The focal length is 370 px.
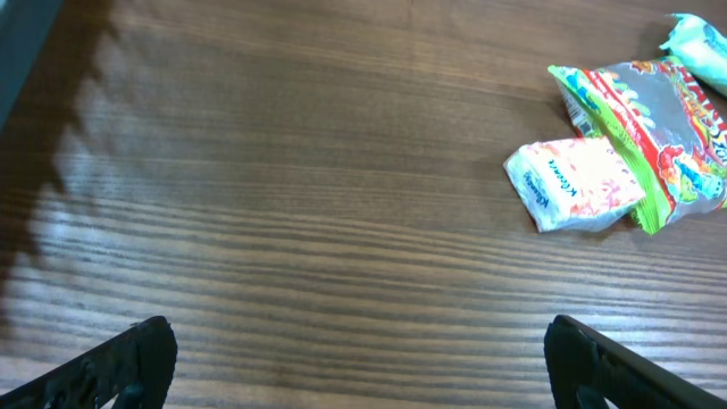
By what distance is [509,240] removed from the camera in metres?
0.237

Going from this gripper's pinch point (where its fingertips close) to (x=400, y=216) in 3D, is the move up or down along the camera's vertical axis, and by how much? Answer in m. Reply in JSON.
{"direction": "up", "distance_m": 0.027}

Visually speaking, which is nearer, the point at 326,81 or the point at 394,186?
the point at 394,186

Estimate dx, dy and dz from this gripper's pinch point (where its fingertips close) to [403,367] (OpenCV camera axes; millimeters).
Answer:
(21, 51, 97)

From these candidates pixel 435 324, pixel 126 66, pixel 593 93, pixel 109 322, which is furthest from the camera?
pixel 593 93

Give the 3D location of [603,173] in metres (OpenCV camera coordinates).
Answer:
(0.153, -0.021, 0.235)

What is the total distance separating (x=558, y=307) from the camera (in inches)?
8.86

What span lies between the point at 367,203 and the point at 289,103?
3.40 inches

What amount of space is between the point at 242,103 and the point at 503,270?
196 millimetres

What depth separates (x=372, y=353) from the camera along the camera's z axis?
192mm

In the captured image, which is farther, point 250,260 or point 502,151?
point 502,151

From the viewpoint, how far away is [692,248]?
26.6cm

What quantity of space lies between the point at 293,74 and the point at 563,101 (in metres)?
0.218

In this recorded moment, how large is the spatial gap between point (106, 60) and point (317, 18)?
0.147m

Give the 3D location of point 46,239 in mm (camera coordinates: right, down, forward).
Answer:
(-159, 17, 181)

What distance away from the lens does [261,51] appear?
0.846 ft

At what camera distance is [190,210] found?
0.662ft

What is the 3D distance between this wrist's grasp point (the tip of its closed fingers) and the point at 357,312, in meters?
0.106

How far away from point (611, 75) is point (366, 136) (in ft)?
0.604

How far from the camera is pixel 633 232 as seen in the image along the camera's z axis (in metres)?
0.261

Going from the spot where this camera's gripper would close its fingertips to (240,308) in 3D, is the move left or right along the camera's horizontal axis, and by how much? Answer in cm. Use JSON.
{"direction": "left", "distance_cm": 6.3}

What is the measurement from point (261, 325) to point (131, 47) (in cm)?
19.9

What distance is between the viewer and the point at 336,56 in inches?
10.65

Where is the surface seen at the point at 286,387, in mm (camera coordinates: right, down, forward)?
(-38, 88, 177)

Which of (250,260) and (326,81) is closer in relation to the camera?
(250,260)

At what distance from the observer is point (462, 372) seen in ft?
0.648

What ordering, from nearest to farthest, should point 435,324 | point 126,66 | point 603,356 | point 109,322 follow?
point 603,356
point 109,322
point 435,324
point 126,66
